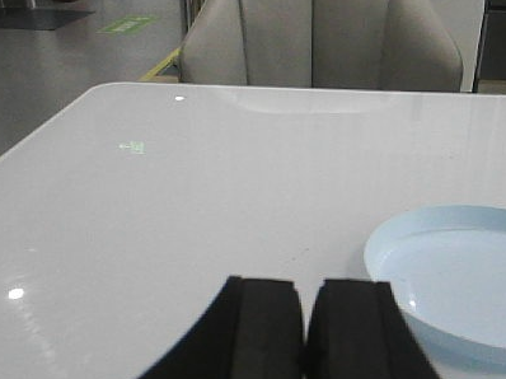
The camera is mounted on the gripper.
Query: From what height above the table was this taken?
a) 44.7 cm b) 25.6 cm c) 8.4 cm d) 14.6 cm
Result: b
